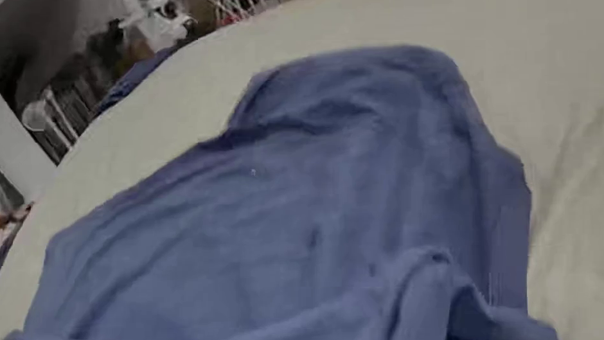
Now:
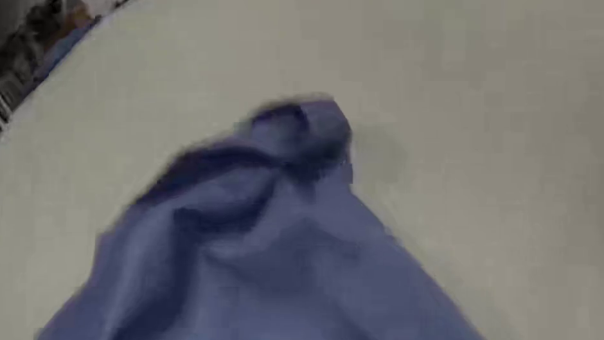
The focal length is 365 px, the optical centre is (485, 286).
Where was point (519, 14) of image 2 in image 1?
[503, 70]
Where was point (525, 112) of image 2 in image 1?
[494, 134]
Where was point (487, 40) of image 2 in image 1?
[477, 91]
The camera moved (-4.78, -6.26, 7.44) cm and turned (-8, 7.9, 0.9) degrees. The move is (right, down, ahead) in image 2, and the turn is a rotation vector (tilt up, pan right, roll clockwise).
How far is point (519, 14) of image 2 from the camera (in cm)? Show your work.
Match in image 1: (503, 70)
Lens distortion: too large to triangulate
Depth by eye ~ 19.3 cm
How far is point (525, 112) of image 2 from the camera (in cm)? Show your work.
Match in image 1: (494, 134)
Lens distortion: too large to triangulate
Depth by eye ~ 15.7 cm
